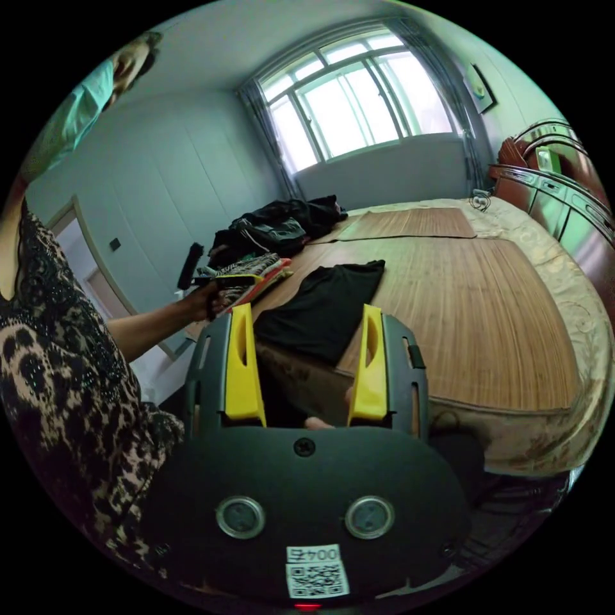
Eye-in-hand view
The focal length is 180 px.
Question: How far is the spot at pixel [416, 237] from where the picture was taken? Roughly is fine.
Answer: 705 mm

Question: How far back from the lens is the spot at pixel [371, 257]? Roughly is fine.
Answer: 698 mm

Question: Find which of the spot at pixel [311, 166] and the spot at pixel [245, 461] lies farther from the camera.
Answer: the spot at pixel [311, 166]

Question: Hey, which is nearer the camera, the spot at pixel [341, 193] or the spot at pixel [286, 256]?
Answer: the spot at pixel [286, 256]

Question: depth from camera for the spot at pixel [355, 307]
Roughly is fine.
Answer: 476 mm

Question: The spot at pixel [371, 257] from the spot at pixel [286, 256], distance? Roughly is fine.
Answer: 539 mm

